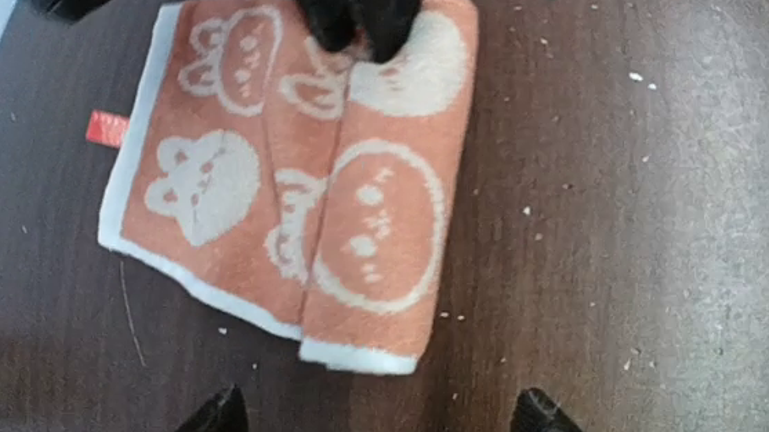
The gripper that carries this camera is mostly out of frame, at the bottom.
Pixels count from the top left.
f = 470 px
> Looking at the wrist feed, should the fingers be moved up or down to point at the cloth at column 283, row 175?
up
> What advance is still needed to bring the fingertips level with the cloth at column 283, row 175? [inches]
3.3
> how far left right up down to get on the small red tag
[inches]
6.4 to the left; 0.4 up
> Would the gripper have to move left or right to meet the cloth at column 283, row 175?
left
